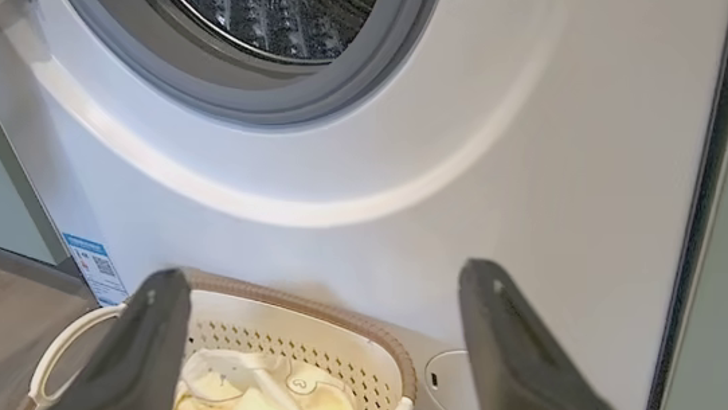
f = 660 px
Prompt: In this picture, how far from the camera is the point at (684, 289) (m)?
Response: Depth: 0.386 m.

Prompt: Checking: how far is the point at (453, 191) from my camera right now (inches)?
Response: It's roughly 16.1 in from the lens.

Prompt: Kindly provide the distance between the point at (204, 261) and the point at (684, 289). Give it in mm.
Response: 392 mm

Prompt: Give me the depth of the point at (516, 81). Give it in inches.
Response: Maybe 14.1 in.

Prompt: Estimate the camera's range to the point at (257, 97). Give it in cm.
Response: Around 46.5 cm.

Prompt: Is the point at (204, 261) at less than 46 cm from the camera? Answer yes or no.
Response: no

